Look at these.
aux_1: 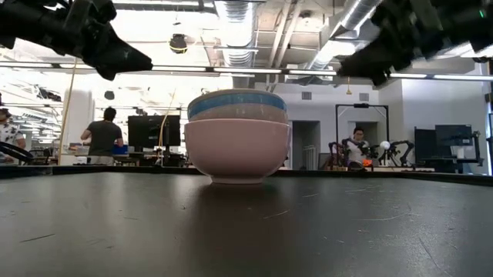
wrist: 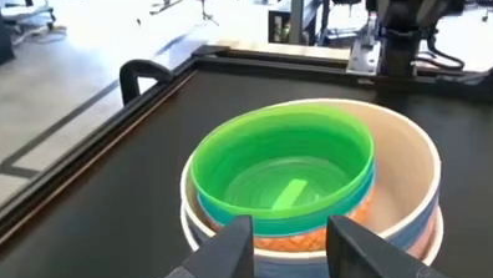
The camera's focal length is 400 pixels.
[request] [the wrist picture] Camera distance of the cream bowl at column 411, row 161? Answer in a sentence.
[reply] The distance between the lens and the cream bowl at column 411, row 161 is 271 millimeters.
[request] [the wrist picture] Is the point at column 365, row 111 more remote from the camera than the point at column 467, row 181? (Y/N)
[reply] N
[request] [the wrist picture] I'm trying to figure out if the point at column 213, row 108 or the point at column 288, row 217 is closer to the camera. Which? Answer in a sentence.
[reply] Looking at the point at column 213, row 108 and the point at column 288, row 217, what sits nearer the lens is the point at column 288, row 217.
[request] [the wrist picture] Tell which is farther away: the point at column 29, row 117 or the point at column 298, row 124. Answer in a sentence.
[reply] Between the point at column 29, row 117 and the point at column 298, row 124, the object deeper in the scene is the point at column 29, row 117.
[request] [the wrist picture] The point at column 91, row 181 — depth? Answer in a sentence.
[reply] The distance from the camera to the point at column 91, row 181 is 486 millimeters.
